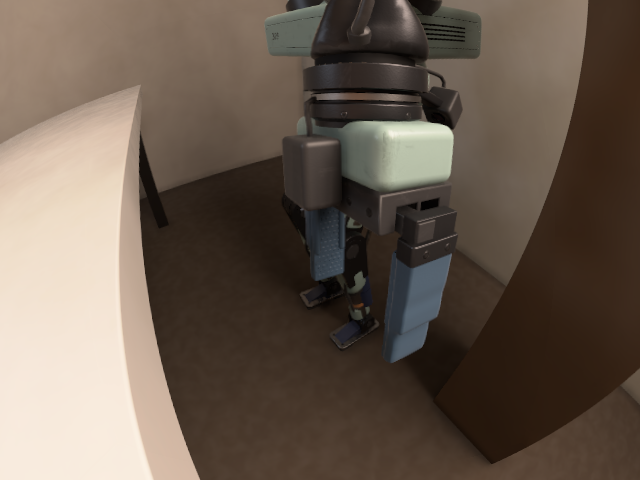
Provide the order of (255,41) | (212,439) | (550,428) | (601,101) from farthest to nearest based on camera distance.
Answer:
(255,41), (212,439), (550,428), (601,101)

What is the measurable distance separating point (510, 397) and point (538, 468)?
15.33 inches

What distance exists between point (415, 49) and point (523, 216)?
3.419ft

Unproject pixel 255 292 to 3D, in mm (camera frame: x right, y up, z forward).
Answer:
(-242, -197, 1096)

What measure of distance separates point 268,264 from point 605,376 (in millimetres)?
1150

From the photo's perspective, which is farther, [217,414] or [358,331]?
[358,331]

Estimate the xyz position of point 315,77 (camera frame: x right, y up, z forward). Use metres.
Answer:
(-0.002, 0.079, 0.130)

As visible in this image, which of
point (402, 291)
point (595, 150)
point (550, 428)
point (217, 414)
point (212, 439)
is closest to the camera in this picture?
point (402, 291)

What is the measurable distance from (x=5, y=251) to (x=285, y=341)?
85.8 cm

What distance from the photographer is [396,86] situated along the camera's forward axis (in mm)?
121

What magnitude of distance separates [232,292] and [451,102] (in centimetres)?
105.0

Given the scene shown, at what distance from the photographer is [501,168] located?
3.023 ft

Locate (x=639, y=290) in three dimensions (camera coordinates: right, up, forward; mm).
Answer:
(402, -63, 217)

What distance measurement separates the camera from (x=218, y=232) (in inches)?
55.19

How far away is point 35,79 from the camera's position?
94.4cm

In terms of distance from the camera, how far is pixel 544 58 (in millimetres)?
608

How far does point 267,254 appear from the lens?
1.27m

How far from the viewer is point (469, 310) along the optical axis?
3.233 feet

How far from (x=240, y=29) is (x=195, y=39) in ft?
0.94

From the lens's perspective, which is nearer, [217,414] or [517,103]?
[217,414]

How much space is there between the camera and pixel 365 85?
12.1 cm

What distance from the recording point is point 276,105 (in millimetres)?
1894

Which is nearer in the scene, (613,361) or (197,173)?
(613,361)
